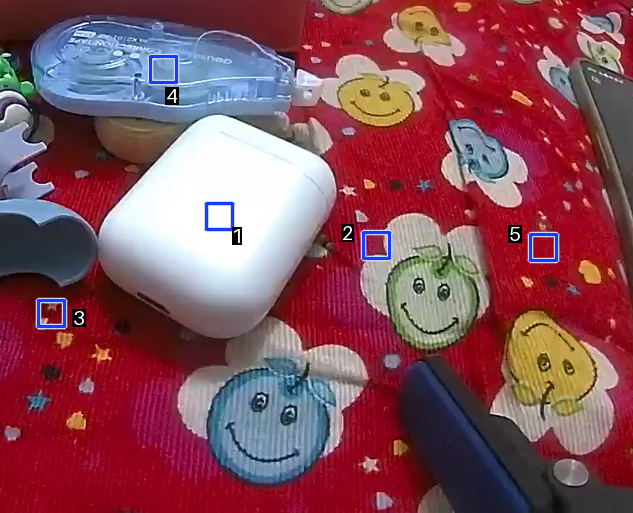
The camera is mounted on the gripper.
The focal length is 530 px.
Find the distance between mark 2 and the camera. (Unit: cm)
14.0 centimeters
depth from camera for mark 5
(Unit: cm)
14.7 centimeters
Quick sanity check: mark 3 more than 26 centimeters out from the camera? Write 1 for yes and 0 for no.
0
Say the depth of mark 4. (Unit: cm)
13.6 centimeters
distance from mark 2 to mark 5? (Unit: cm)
5.2 centimeters
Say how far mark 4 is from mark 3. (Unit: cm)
7.3 centimeters
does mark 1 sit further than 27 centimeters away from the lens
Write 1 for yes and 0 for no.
0
